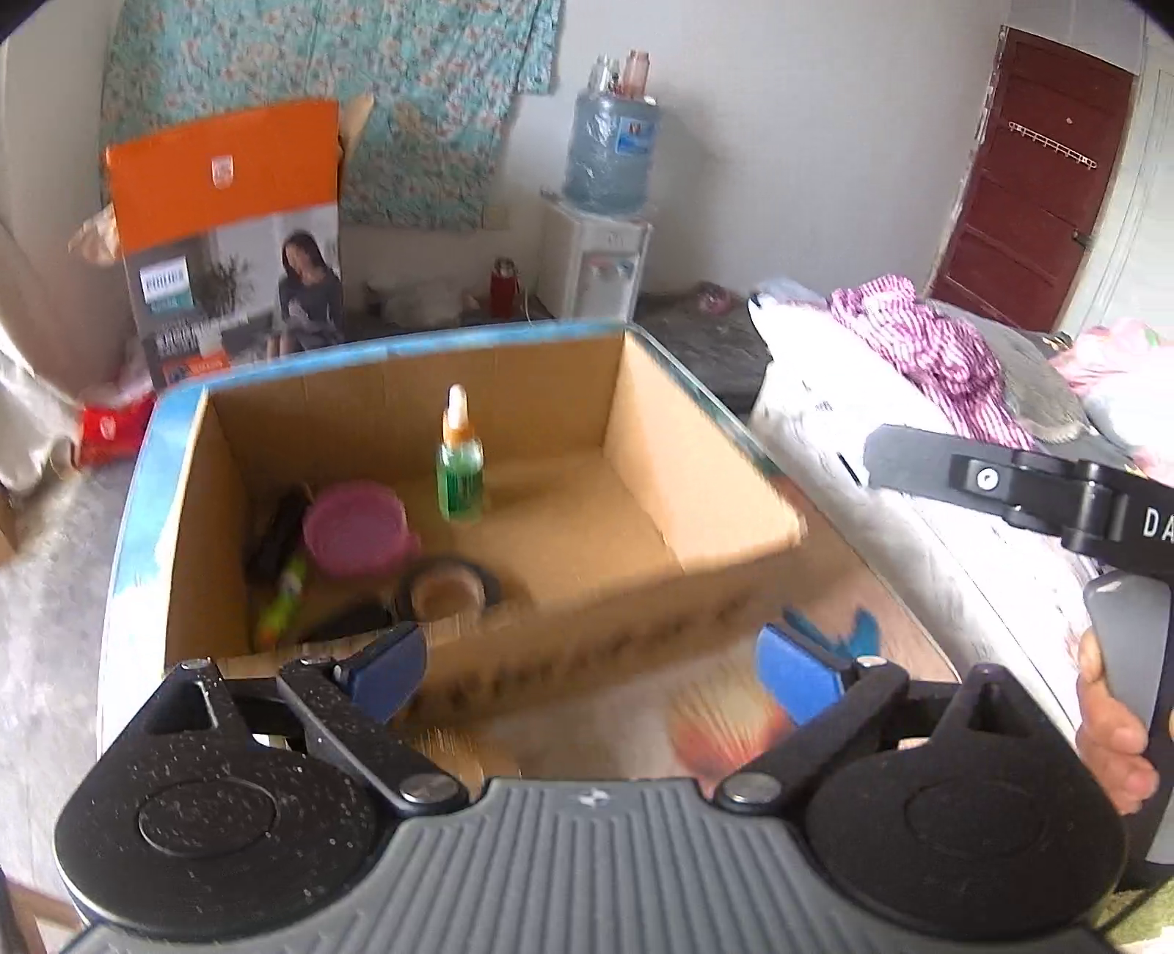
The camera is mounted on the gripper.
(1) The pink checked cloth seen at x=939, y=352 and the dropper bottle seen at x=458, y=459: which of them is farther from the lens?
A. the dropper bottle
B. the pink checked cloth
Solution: B
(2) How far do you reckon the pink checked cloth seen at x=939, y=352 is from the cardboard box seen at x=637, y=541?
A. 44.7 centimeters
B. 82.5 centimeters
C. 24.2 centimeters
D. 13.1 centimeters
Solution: A
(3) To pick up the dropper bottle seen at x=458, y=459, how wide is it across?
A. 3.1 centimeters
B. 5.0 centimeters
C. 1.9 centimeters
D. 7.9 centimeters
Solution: A
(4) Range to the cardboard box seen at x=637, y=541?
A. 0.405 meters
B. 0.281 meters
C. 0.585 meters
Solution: A
